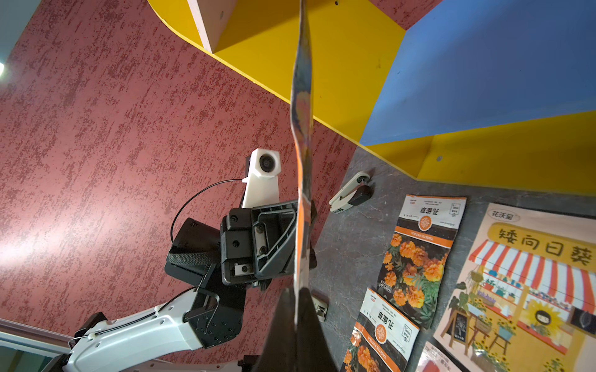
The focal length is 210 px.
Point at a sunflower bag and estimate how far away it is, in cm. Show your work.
Position in the image: (410, 275)
Endpoints: (388, 246), (445, 262)
Size in pixels = √((445 − 388)² + (262 − 246)²) = 59 px
Physical size ≈ 9.7 cm
Distance from the camera = focal length × physical size / size in pixels = 210 × 9.7 / 59 = 34.5 cm
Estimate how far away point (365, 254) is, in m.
0.441
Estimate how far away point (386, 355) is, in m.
0.306
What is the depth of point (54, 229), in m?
0.556
